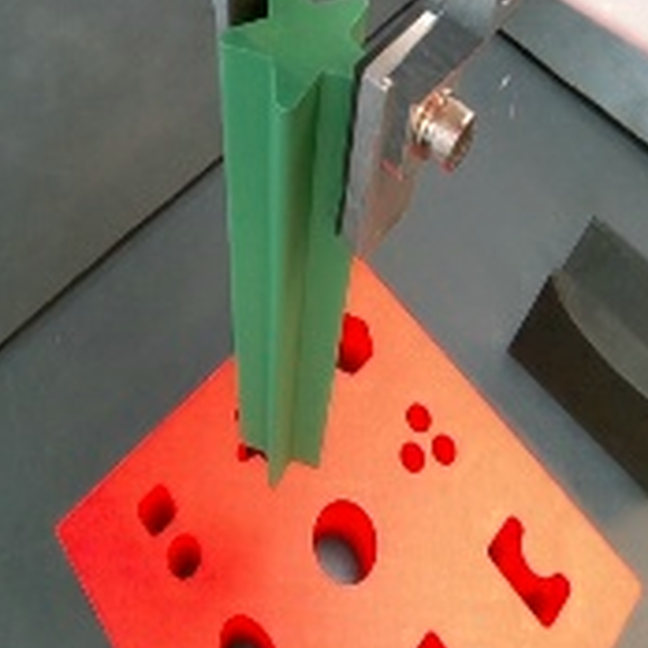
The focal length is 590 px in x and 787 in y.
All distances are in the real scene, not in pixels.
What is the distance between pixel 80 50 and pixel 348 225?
1.173 ft

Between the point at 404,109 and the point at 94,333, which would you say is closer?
the point at 404,109

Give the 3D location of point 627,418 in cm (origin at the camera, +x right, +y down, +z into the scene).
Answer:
(19.7, 4.6, 40.2)

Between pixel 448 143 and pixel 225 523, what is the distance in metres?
0.252

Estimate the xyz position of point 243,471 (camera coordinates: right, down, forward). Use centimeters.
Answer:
(-4.7, 6.4, 33.9)

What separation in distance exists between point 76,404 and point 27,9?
0.210 m

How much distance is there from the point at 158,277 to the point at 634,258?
0.362 metres

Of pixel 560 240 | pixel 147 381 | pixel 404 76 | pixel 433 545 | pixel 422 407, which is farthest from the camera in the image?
pixel 560 240

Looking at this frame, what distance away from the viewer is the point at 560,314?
1.309 feet

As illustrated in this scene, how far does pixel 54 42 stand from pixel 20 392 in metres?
0.189

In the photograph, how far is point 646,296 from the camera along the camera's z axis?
45.7 centimetres

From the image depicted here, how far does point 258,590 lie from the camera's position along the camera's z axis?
0.314 m

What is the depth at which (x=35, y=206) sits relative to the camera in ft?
1.314

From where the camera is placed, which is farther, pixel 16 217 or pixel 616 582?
pixel 16 217

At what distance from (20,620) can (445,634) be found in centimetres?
24.3

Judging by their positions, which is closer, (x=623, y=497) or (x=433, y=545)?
(x=433, y=545)

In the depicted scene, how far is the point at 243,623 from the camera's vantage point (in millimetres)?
319

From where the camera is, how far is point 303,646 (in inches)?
12.06

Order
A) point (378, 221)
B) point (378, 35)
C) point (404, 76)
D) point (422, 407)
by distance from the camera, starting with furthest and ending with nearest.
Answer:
1. point (378, 35)
2. point (422, 407)
3. point (378, 221)
4. point (404, 76)

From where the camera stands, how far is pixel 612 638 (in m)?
0.330

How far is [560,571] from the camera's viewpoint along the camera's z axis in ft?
1.115

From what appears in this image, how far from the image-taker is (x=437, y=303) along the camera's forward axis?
46.3 cm

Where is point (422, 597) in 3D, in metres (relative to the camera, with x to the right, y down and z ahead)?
(0.052, 0.109, 0.324)
